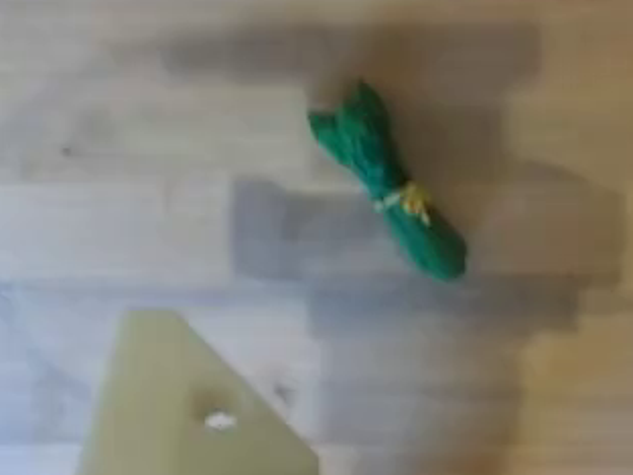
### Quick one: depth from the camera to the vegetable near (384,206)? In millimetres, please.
That's 337mm.

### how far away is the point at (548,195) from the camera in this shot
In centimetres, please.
It's 35cm away.

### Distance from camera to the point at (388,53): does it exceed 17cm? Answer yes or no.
Yes.

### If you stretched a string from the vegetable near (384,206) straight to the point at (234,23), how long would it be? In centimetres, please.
Roughly 11cm.

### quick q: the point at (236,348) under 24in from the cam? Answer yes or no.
Yes.

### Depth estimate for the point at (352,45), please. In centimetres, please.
I'd say 34cm.

